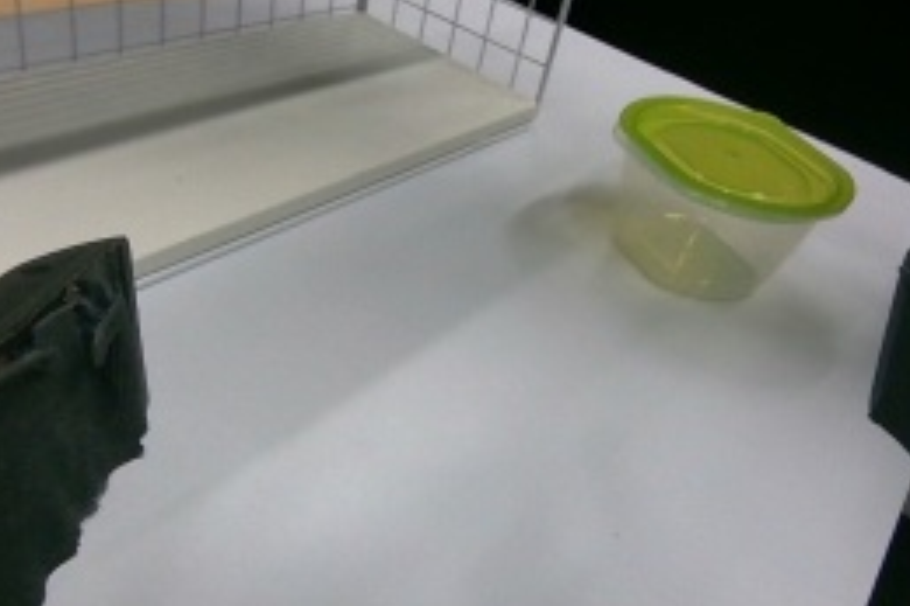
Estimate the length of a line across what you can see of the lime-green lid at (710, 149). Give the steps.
Real size: about 10.4 cm
Edges: (620, 119), (852, 197)
Apparent size = sqrt((852 - 620)^2 + (197 - 119)^2) = 245 px
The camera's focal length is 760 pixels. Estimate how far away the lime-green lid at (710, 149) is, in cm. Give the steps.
Depth = focal length * real size / apparent size = 760 * 10.4 / 245 = 32.3 cm
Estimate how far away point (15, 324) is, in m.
0.069
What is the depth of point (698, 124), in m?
0.366
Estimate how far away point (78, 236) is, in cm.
28.0
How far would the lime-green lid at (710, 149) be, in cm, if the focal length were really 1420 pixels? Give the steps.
Depth = focal length * real size / apparent size = 1420 * 10.4 / 245 = 60.3 cm
